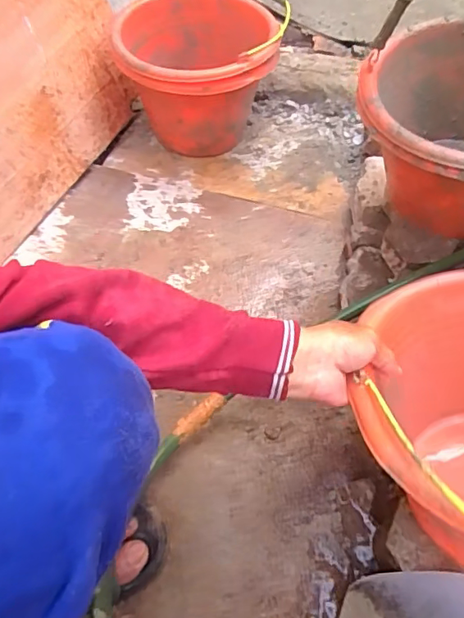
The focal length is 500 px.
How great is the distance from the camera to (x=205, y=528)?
606 millimetres

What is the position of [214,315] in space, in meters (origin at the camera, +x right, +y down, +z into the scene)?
(-0.013, 0.002, 0.420)

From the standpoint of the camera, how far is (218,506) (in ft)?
2.032

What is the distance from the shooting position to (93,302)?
1.224ft

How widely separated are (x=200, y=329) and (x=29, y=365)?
6.61 inches

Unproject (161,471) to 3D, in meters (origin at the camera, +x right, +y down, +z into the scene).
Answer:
(-0.083, 0.189, 0.642)

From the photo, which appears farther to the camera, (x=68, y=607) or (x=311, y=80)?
(x=311, y=80)

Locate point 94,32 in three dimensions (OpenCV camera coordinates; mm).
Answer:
(-247, -502, 853)

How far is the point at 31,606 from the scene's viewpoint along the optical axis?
27.3 cm

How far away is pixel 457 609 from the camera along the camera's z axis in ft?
1.659

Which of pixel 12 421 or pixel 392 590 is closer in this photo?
pixel 12 421

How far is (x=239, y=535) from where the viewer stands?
1.997 feet

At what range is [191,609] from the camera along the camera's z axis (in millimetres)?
573

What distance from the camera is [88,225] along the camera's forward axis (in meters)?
0.866

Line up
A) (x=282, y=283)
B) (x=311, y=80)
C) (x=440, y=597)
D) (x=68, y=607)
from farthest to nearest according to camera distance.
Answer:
1. (x=311, y=80)
2. (x=282, y=283)
3. (x=440, y=597)
4. (x=68, y=607)

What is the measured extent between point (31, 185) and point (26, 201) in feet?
0.093

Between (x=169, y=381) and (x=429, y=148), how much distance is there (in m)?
0.371

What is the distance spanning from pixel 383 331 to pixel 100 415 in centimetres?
35.9

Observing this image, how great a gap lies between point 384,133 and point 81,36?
0.591 meters

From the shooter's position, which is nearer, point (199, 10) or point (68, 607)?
point (68, 607)

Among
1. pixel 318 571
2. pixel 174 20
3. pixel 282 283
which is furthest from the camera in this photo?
pixel 174 20

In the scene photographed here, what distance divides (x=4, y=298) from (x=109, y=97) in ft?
2.276

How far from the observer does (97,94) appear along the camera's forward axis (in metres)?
0.883
